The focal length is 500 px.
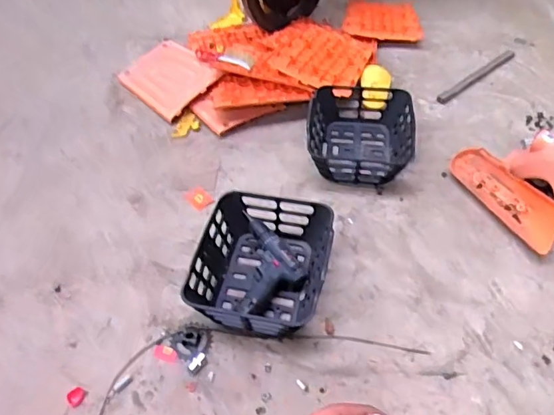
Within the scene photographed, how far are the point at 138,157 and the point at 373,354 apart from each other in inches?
34.75

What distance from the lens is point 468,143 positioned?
1.49 meters

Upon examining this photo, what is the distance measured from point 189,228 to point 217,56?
2.313 ft

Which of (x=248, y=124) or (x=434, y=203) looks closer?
(x=434, y=203)

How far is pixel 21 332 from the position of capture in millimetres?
1049

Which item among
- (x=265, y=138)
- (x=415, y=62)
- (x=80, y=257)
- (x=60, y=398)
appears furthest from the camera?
(x=415, y=62)

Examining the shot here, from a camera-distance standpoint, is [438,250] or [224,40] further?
[224,40]

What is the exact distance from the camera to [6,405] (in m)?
0.92

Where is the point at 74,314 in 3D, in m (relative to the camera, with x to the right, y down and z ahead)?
(-0.440, 0.233, 1.075)

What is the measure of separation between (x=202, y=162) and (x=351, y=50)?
0.70 m

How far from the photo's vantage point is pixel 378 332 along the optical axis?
1.05 m

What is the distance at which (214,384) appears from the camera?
96.1cm

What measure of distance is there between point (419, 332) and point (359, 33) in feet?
4.14

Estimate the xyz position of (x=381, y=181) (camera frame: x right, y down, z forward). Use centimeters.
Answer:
(28.2, -7.1, 137.1)

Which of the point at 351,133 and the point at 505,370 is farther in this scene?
the point at 351,133

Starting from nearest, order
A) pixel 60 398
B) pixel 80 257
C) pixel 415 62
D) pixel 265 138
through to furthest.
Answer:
pixel 60 398
pixel 80 257
pixel 265 138
pixel 415 62

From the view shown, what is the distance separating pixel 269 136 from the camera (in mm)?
1514

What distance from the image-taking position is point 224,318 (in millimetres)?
1032

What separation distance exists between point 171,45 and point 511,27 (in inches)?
52.93

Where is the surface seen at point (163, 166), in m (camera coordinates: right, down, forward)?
(-0.330, -0.119, 1.449)

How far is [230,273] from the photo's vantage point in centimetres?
115.9

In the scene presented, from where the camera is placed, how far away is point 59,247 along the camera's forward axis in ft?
4.07

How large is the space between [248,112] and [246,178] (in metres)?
0.27
